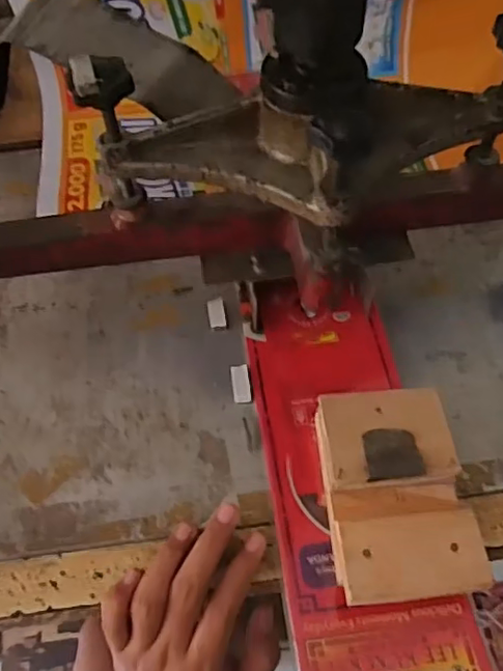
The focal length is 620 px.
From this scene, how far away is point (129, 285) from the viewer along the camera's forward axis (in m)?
0.51

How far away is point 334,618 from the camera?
0.35 metres

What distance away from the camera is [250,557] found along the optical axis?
36.5 cm

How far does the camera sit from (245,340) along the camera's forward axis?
0.47 metres

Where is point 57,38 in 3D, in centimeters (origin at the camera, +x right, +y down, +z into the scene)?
(-13.6, -20.6, 44.9)

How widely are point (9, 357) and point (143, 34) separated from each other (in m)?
0.25

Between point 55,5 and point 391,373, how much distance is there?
1.163 ft

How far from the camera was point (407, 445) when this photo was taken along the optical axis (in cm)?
37.1

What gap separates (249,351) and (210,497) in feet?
0.38

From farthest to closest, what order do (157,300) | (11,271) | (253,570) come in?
(157,300) → (11,271) → (253,570)

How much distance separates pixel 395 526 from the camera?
347 mm

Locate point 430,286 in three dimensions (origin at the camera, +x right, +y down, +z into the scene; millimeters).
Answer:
(141, -37, 496)

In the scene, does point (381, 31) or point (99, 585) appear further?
point (381, 31)

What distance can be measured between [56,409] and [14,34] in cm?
27.6

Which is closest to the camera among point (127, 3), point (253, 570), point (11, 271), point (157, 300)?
point (253, 570)

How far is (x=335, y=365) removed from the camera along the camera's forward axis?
17.88 inches

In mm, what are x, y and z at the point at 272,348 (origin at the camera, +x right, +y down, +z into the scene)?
(15, 11, 461)

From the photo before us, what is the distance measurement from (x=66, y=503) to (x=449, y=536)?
0.24 metres

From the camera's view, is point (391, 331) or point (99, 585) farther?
point (391, 331)

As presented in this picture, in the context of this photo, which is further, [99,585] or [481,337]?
[481,337]

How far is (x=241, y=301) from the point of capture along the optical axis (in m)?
0.49

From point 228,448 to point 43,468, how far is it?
0.414 feet

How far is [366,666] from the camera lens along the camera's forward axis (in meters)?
0.33
